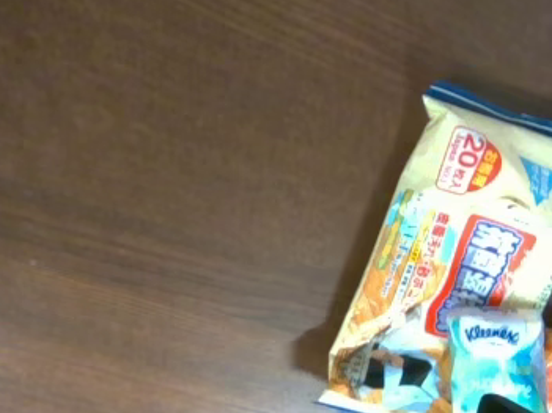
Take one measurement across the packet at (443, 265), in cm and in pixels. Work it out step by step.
Actual span ≈ 11.7 cm
Edge pixels: (377, 241), (544, 303)
Span in pixels = √((544 - 377)² + (303 - 241)²) = 178 px
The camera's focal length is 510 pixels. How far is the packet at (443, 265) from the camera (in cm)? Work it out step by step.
Depth = focal length × actual span / span in pixels = 510 × 11.7 / 178 = 33.5 cm
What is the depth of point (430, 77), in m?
0.332
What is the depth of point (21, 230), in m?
0.312
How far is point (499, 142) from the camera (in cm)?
31.6
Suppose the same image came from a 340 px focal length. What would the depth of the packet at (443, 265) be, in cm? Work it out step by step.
Depth = focal length × actual span / span in pixels = 340 × 11.7 / 178 = 22.3 cm
